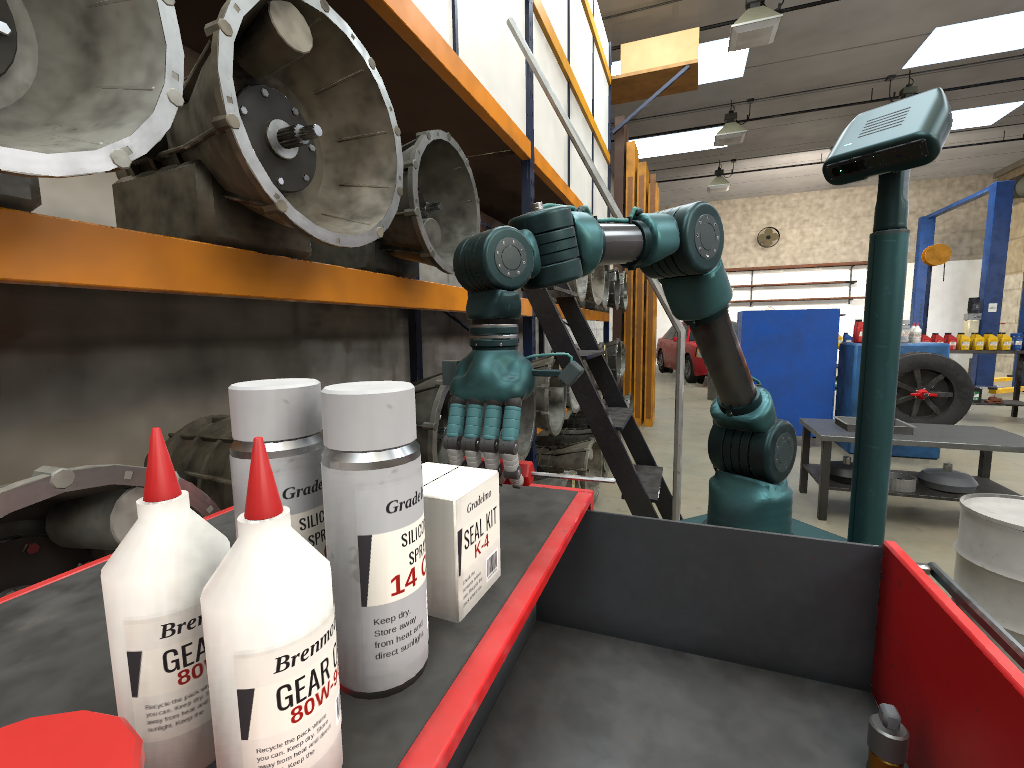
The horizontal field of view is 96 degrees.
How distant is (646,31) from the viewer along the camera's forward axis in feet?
19.59

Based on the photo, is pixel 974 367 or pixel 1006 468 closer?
pixel 1006 468

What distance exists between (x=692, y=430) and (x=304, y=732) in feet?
18.92

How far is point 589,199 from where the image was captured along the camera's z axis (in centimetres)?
452.2

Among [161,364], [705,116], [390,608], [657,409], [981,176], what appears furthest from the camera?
[981,176]

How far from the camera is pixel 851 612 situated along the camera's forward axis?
0.59 m

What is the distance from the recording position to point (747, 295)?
14.08 m

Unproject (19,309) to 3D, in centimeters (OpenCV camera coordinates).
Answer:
(-142.3, -21.5, 134.2)

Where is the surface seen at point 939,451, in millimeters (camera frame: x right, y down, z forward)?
(3838, 606, 4172)

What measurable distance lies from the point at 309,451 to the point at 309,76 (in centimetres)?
106.7

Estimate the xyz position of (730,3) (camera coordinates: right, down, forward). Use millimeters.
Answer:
(2574, -4482, 5474)

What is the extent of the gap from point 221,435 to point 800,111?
32.576 ft

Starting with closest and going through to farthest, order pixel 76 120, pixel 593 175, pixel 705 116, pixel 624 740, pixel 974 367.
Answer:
1. pixel 624 740
2. pixel 76 120
3. pixel 593 175
4. pixel 705 116
5. pixel 974 367

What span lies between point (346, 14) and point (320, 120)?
30.90 inches

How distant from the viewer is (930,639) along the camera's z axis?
0.46m

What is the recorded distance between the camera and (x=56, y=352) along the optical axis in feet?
4.67

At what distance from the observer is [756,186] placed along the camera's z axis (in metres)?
12.69

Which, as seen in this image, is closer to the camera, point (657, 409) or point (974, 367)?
point (657, 409)

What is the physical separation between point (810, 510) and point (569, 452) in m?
1.64

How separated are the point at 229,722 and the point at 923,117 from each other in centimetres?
101.5

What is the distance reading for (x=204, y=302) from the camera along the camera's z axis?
1856 mm

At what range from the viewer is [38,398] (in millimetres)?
1387
